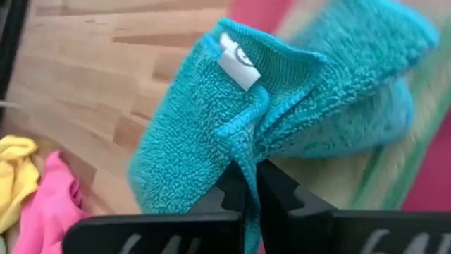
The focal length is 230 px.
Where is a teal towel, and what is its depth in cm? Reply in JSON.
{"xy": [325, 87], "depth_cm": 9.5}
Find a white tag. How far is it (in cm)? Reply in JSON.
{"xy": [234, 62], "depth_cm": 10.6}
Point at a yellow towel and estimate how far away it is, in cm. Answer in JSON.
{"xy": [19, 173], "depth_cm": 41.7}
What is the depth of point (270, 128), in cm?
9.9
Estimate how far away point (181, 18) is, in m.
0.27
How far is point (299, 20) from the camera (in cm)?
19.2
